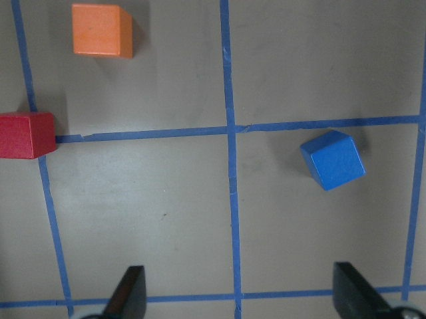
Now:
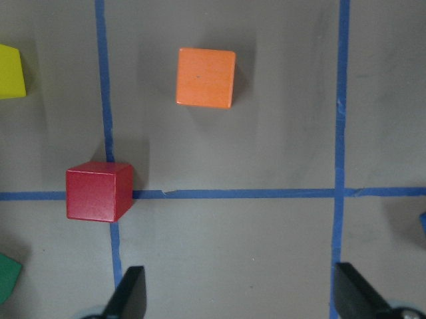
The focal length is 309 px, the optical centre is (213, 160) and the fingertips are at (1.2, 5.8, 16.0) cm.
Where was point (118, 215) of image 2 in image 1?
[38, 153]
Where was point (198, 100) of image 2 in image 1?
[92, 48]
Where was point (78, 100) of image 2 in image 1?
[0, 57]
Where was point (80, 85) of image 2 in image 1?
[0, 44]
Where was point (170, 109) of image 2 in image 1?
[80, 62]
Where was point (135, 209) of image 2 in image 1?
[60, 152]
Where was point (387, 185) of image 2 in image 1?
[270, 121]
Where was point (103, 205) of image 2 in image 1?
[23, 144]
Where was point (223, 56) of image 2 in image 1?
[108, 9]
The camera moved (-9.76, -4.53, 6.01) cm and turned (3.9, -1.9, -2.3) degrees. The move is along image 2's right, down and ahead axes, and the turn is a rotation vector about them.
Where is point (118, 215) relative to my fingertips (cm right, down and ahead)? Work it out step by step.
In image 1: (38, 153)
Lens distortion: small
Corrected for the turn = (38, 153) rotated by (-3.9, 1.9, 2.3) degrees = (51, 167)
Shift in x = 51 - 118 = -67 px
Pixels from centre = 51 - 213 = -162 px
Depth = (focal length * move right - pixels from centre * move ahead) / shift = (309 * (-9.76) - (-162) * 6.01) / (-67) = (-3015.84 - (-973.62)) / (-67) = -2042.22 / (-67) = 30.5 cm
Right of the camera = (x - centre x) * depth / focal length = (118 - 213) * 30.5 / 309 = -9.4 cm
Down from the camera = (y - centre y) * depth / focal length = (215 - 160) * 30.5 / 309 = 5.4 cm
From the fingertips = (right, down, depth) - fingertips = (-9.4, 5.4, 30.5) - (1.2, 5.8, 16.0) = (-10.6, -0.4, 14.5) cm
Between the fingers? no
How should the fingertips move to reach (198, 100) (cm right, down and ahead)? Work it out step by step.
In image 1: (92, 48)
Lens distortion: small
Corrected for the turn = (92, 48) rotated by (-3.9, 1.9, 2.3) degrees = (110, 68)
Shift in x = 110 - 198 = -88 px
Pixels from centre = 110 - 213 = -103 px
Depth = (focal length * move right - pixels from centre * move ahead) / shift = (309 * (-9.76) - (-103) * 6.01) / (-88) = (-3015.84 - (-619.03)) / (-88) = -2396.81 / (-88) = 27.2 cm
Right of the camera = (x - centre x) * depth / focal length = (198 - 213) * 27.2 / 309 = -1.3 cm
Down from the camera = (y - centre y) * depth / focal length = (100 - 160) * 27.2 / 309 = -5.3 cm
From the fingertips = (right, down, depth) - fingertips = (-1.3, -5.3, 27.2) - (1.2, 5.8, 16.0) = (-2.5, -11.1, 11.2) cm
Between the fingers? no
